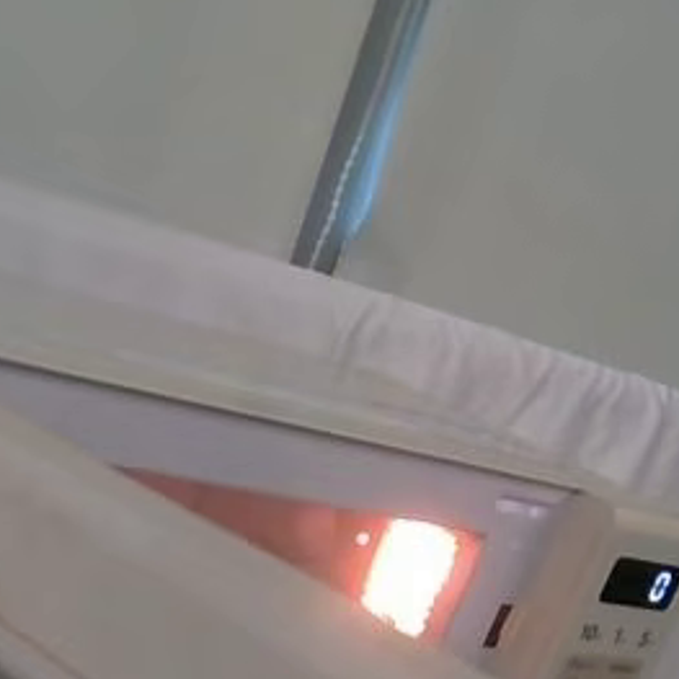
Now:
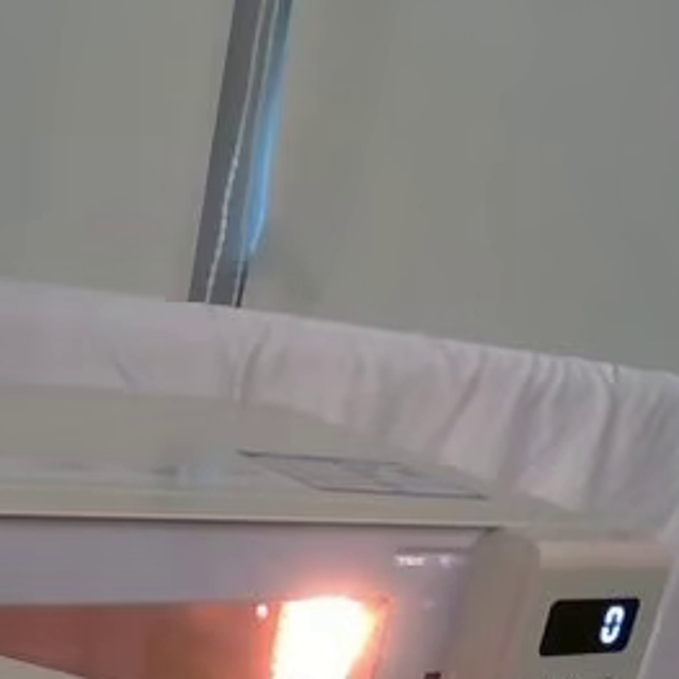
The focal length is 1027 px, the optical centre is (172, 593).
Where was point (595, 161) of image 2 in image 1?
[678, 196]
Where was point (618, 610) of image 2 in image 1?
[666, 575]
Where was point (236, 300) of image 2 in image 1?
[338, 276]
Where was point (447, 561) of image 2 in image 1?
[536, 512]
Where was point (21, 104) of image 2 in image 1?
[173, 63]
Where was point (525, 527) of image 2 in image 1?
[604, 495]
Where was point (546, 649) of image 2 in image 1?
[605, 596]
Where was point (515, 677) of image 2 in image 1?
[575, 617]
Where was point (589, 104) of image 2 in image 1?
out of view
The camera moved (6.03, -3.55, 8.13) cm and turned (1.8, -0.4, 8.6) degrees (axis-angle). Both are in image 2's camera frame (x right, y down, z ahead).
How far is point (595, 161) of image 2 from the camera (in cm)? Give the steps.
In image 1: (678, 196)
Lens distortion: too large to triangulate
Depth by eye ≈ 103.1 cm
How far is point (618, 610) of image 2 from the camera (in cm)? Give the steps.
In image 1: (666, 575)
Lens distortion: small
Without the rotation = (666, 575) rotated by (-1.8, 0.4, -8.6) degrees = (668, 533)
Shift in y = 533 − 610 = -77 px
Pixels from centre = 533 − 593 = -60 px
Depth = (focal length × move down − pixels from centre × move ahead) ÷ shift = (1027 × (-3.55) − (-60) × 8.13) ÷ (-77) = (-3645.85 − (-487.8)) ÷ (-77) = -3158.05 ÷ (-77) = 41.0 cm
